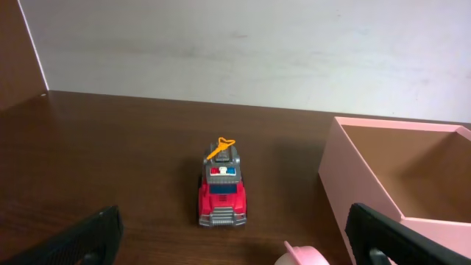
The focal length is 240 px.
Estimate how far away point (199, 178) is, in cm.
36.0
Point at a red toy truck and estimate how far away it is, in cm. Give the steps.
Location: (223, 188)
Endpoints: (219, 138), (222, 224)
Size in the image = √((222 - 219)² + (224 - 138)²) = 86 px
Real size ≈ 10.6 cm
Distance = focal length · real size / size in the image = 240 · 10.6 / 86 = 29.6 cm
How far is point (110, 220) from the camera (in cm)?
8.8
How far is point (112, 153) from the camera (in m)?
0.42
